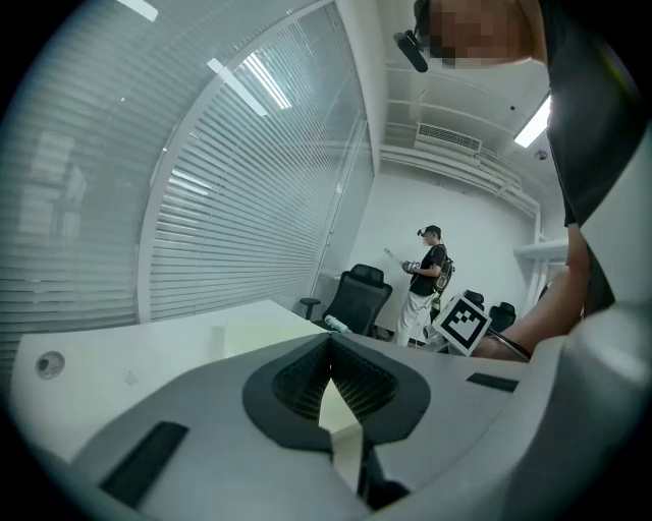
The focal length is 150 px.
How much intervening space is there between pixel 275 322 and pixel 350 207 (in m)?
1.333

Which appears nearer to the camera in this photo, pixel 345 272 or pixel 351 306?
pixel 351 306

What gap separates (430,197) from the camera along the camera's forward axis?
2.011 meters

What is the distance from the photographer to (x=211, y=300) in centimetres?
44.6

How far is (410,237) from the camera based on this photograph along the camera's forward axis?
2058 millimetres

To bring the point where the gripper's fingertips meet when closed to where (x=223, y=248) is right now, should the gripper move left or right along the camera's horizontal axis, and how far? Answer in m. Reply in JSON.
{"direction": "left", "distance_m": 0.341}

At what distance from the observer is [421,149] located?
5.435 ft

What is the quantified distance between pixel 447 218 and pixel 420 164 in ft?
2.945

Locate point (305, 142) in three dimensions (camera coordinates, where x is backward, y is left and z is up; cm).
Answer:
(-61.8, 9.7, 54.5)

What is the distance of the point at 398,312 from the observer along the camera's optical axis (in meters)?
2.041

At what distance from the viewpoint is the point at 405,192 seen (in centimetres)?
210.4

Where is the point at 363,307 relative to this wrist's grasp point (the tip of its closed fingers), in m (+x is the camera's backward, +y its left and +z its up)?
(-1.168, -0.314, -0.369)

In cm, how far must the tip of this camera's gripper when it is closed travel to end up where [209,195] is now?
46.8

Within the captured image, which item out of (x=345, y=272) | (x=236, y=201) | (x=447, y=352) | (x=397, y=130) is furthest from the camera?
(x=397, y=130)

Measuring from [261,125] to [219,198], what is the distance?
285 mm

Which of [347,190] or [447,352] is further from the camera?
[347,190]

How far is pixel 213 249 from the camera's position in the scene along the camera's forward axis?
0.415m

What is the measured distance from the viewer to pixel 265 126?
1.337 feet

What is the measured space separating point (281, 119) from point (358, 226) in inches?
69.27

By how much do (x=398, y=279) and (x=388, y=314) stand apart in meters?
0.540

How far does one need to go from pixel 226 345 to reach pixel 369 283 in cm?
125.0

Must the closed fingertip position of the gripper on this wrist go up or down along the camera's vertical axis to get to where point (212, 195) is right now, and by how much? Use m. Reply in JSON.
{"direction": "up", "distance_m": 0.232}

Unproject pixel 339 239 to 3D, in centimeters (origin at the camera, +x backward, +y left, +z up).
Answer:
(-149.4, -13.6, 19.2)

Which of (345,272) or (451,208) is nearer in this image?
(345,272)

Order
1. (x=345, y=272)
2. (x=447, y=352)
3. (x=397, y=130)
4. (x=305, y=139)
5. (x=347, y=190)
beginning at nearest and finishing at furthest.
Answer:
(x=447, y=352) < (x=305, y=139) < (x=347, y=190) < (x=345, y=272) < (x=397, y=130)

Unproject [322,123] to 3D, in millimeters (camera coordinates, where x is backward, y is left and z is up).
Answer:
(-664, 18, 724)

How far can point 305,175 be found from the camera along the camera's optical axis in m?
0.710
